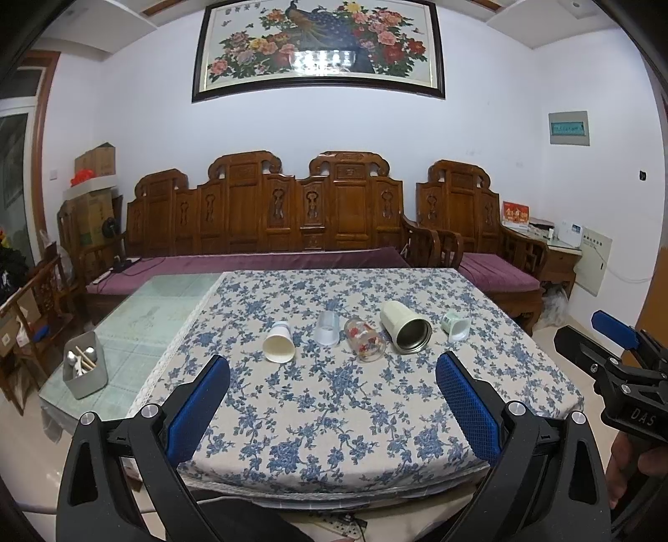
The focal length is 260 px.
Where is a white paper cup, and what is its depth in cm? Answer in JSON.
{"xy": [279, 344], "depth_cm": 51.8}
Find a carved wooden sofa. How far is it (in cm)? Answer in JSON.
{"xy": [272, 221], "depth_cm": 160.0}
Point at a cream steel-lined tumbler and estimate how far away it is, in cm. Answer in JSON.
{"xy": [406, 327], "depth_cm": 57.4}
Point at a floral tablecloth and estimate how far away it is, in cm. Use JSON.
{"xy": [334, 417], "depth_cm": 39.9}
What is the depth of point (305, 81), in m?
1.31
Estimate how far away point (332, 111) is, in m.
1.42
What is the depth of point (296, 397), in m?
0.44
